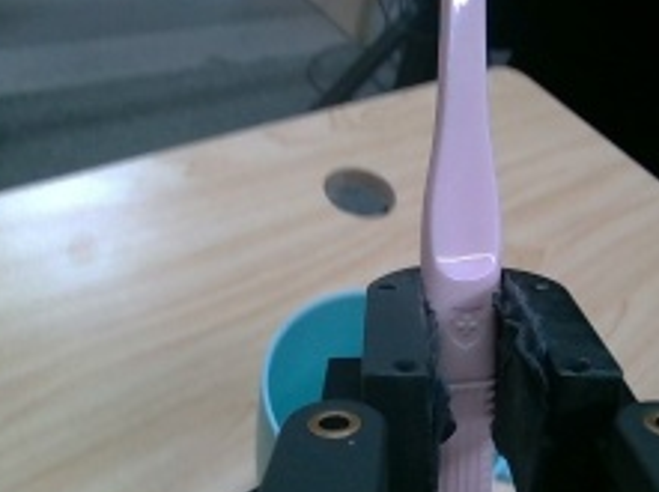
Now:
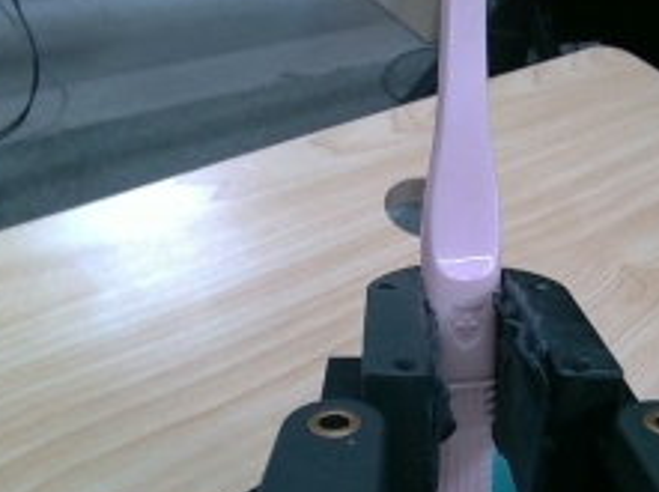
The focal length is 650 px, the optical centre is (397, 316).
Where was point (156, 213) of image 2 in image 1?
[139, 184]
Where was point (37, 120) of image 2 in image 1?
out of view
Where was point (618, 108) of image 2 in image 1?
[511, 121]
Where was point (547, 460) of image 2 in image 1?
on the gripper
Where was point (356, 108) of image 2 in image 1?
[280, 97]
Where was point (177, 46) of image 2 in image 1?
[101, 21]
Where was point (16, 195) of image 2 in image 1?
out of view
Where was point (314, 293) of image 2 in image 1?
[269, 253]
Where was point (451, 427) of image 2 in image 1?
on the gripper
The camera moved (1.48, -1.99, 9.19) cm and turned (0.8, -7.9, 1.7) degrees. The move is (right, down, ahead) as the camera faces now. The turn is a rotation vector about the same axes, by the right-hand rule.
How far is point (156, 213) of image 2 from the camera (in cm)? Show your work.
Same point in image 1: (139, 184)
Lens distortion: small
Corrected for the turn = (139, 184) rotated by (-0.8, 7.9, -1.7) degrees = (235, 205)
Parallax in x = 235 - 156 = 79 px
Pixels from centre = 235 - 397 = -162 px
Depth = (focal length · move right - pixels from centre · move ahead) / parallax = (650 · 1.48 - (-162) · 9.19) / 79 = (962 - (-1488.78)) / 79 = 2450.78 / 79 = 31.0 cm
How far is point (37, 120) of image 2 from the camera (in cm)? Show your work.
Same point in image 1: out of view, so can't triangulate
Estimated depth ≈ 126.7 cm
